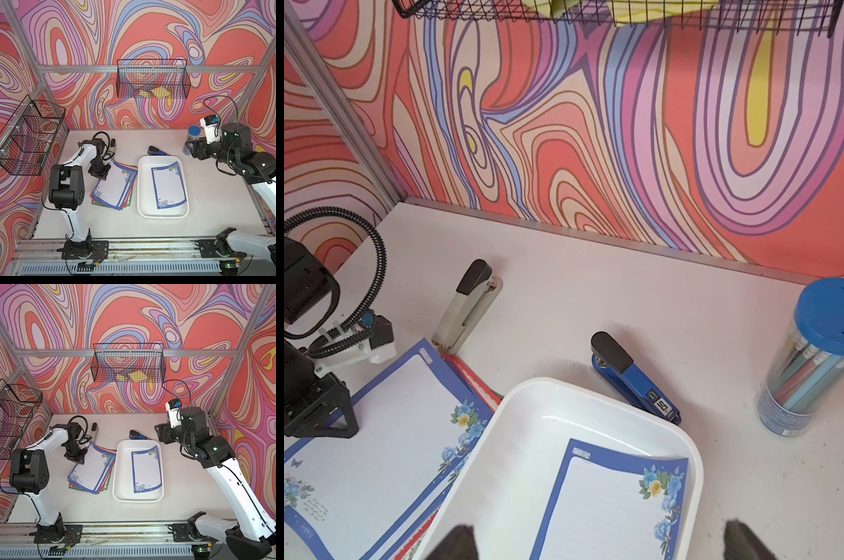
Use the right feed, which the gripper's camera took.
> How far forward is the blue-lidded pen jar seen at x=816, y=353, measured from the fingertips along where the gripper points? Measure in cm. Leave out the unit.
22.0
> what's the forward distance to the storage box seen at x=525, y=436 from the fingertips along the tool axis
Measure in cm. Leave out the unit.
32.9
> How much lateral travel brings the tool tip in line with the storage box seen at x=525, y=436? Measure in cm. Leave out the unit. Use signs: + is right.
-10.7
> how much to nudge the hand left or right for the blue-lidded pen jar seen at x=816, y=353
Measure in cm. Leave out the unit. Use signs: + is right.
18.2
